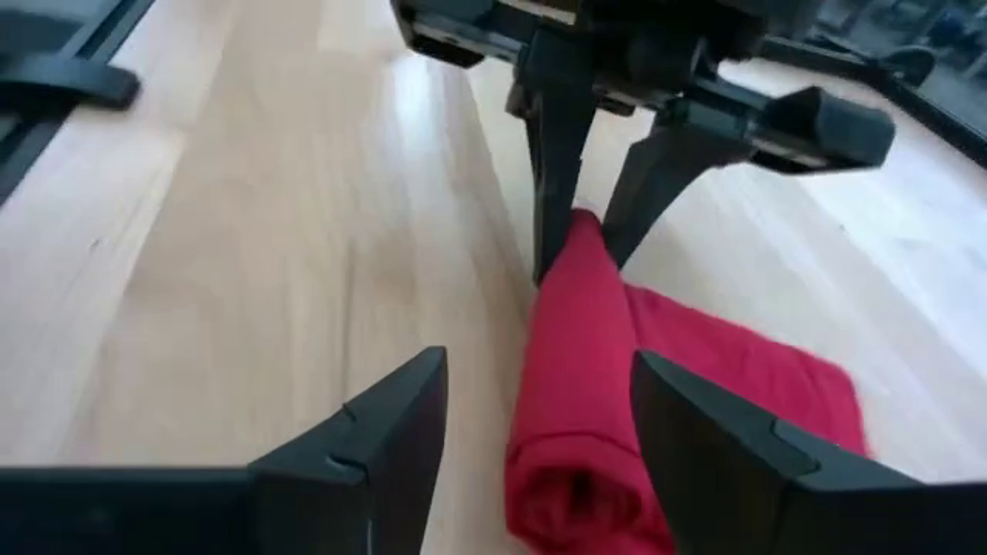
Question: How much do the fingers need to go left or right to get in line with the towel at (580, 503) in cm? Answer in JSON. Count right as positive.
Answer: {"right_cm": 1.1}

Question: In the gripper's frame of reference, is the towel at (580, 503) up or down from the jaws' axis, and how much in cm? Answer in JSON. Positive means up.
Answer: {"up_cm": -4.3}

